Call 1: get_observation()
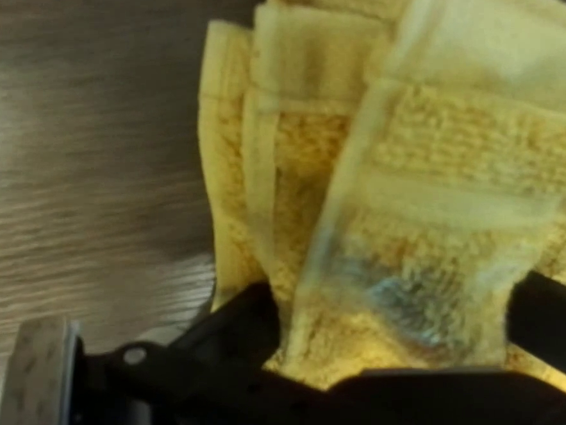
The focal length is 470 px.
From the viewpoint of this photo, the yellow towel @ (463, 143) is 113 mm away.
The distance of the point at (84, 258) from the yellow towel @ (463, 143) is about 102 mm.
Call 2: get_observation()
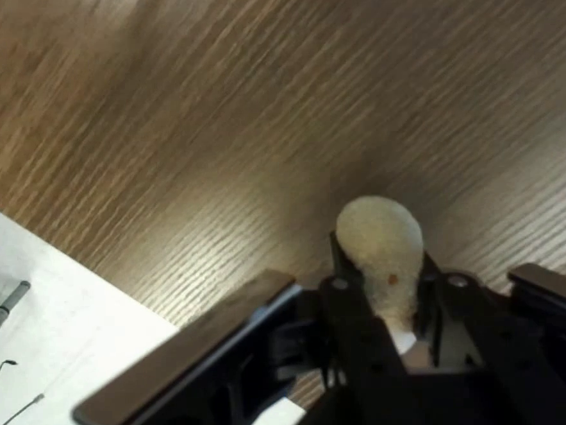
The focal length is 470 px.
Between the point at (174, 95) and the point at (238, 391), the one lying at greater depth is the point at (174, 95).
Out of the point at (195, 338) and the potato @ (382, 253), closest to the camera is the point at (195, 338).
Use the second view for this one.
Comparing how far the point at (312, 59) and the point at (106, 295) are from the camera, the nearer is the point at (312, 59).
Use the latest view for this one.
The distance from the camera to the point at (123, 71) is 160 mm.
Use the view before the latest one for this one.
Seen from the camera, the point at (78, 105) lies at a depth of 105 mm.
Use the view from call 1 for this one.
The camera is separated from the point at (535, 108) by 114 mm.
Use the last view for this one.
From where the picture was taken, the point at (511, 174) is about 160 mm away.
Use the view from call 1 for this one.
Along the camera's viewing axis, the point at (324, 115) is 113 mm out.
